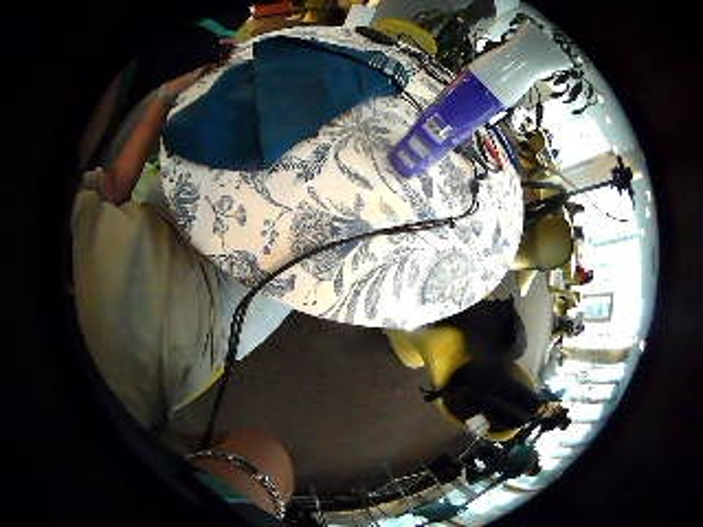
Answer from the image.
If you measured straight from pixel column 359, row 293 to pixel column 420, row 297 with a ruler, what would you get?
(1) 5 cm (2) 8 cm
2
Need depth of pixel column 359, row 183 from the camera.
(1) 10 cm (2) 3 cm (3) 6 cm (4) 18 cm
4
What is the true 3D distance from pixel column 317, row 161 to pixel column 425, row 301?
(1) 32 cm (2) 21 cm
2
Estimate how far from the lens pixel column 273, row 295 is.
(1) 15 cm (2) 58 cm (3) 8 cm (4) 29 cm
1
Camera distance of pixel column 420, row 297?
(1) 4 cm (2) 2 cm (3) 20 cm (4) 9 cm
3
What distance separates pixel column 403, row 297 from the camera?
(1) 19 cm (2) 28 cm
1
Camera distance of pixel column 359, row 293?
(1) 17 cm (2) 8 cm (3) 26 cm (4) 12 cm
1
what depth is pixel column 317, row 161 at
(1) 12 cm (2) 17 cm
2
